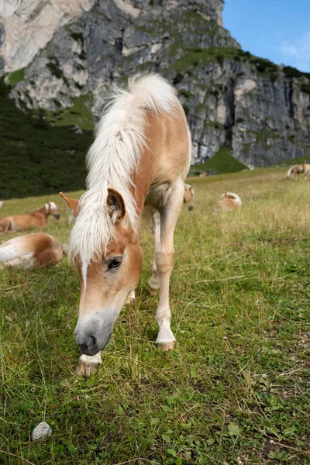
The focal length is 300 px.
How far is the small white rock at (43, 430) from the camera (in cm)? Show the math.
Opposite edges: (32, 432), (52, 431)
Actual span ≈ 14.1 cm
Apparent span = sqrt((52 - 32)^2 + (432 - 431)^2) = 20 px
Distance = focal length * actual span / apparent span = 300 * 14.1 / 20 = 211.5 cm
